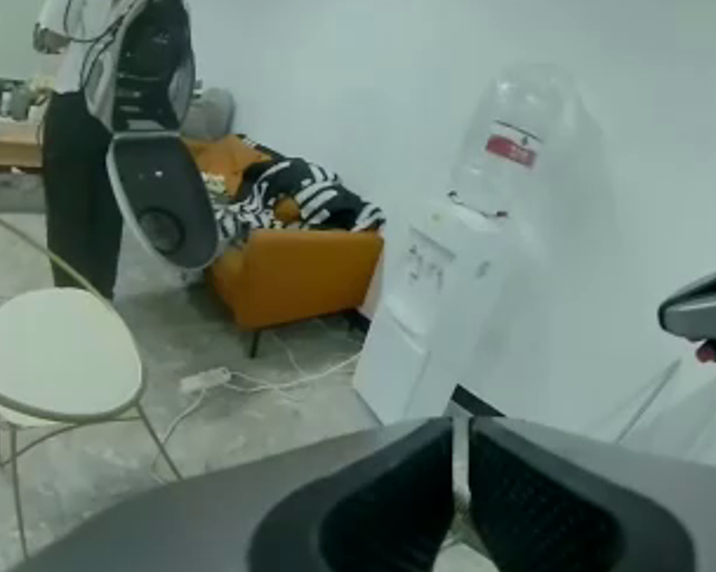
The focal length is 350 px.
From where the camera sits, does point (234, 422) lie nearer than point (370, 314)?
Yes.
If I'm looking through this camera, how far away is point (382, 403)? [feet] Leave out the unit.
4
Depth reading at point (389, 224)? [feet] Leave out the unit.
6
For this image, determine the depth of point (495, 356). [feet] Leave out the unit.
5
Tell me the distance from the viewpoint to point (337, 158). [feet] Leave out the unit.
6
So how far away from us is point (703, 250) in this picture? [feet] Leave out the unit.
3
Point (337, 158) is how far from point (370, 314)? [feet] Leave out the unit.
3
